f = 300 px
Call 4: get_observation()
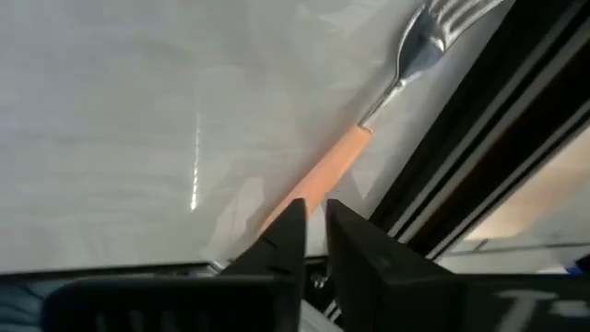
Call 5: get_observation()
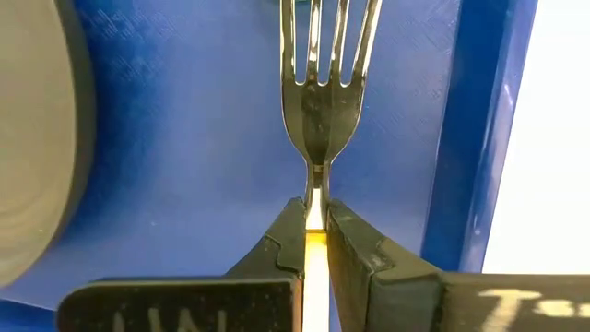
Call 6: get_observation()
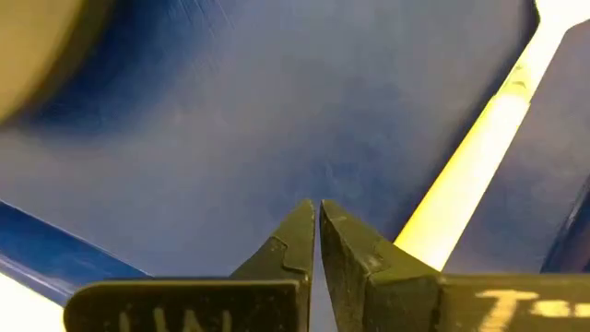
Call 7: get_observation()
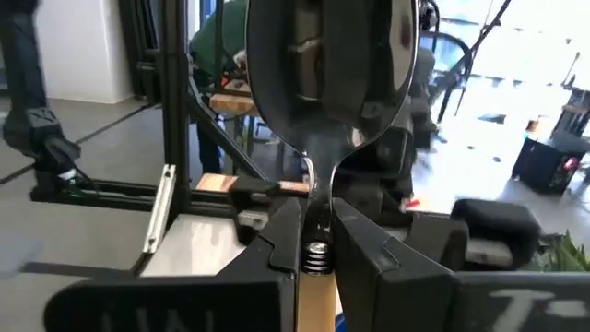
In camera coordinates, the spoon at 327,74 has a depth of 9.8 centimetres.
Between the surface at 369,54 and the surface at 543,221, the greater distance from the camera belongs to the surface at 543,221.
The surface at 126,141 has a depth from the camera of 278.7 centimetres.
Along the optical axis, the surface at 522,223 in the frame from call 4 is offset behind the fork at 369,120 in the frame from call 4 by 8.2 centimetres.
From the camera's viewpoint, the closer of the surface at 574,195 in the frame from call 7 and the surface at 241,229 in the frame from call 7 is the surface at 241,229 in the frame from call 7.
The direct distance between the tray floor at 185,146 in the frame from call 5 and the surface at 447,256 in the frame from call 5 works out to 15.0 centimetres.
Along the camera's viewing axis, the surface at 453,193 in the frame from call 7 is 258.1 centimetres out.
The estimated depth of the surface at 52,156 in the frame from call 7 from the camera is 52.5 centimetres.
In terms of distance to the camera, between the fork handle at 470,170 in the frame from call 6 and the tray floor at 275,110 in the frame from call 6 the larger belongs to the tray floor.
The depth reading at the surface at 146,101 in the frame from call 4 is 10.1 centimetres.
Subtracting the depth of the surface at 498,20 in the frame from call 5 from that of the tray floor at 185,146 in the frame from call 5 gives 5.4 centimetres.
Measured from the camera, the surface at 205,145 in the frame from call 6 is 13.8 centimetres away.
